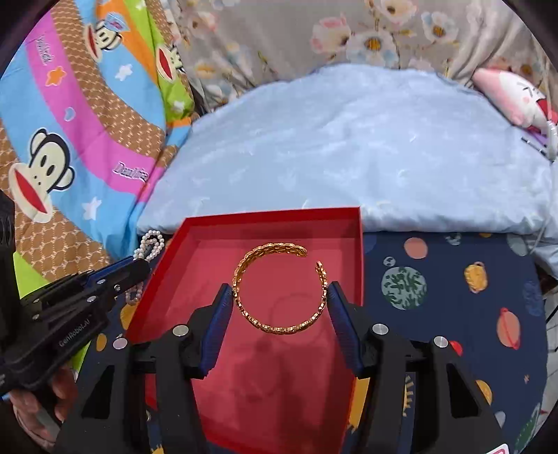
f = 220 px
Query: depth from camera for the spot at 219,206
Answer in a sentence.
Result: The depth of the spot at 219,206 is 31.3 cm.
Query: Point to a dark blue planet-print cloth. Not visible? Then just say "NOT_FOUND".
Result: 453,297
Query: Work out which of the spot at 325,252 and the spot at 414,299 is closer to the camera. Answer in a sentence.
Result: Of the two, the spot at 325,252 and the spot at 414,299, the one nearest the camera is the spot at 414,299.
